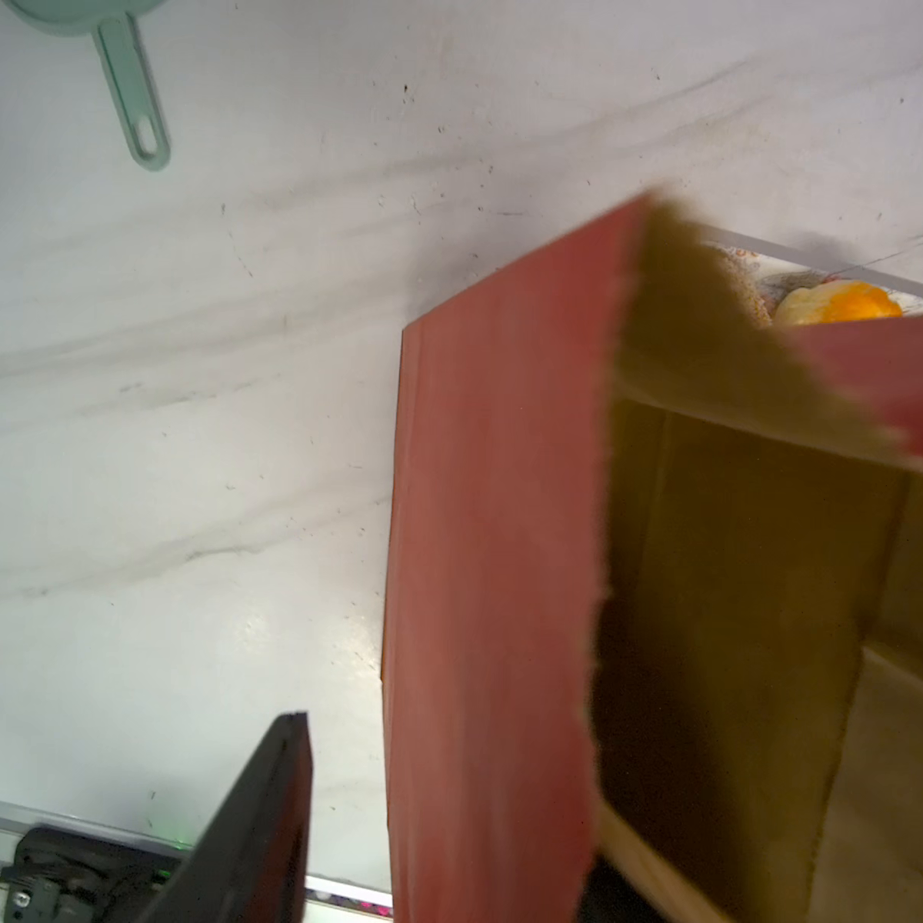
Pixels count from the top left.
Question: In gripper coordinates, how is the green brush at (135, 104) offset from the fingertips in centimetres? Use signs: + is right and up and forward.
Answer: -17.6, 12.3, 30.3

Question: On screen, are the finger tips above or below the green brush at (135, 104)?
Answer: below

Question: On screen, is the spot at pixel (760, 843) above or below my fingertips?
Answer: below

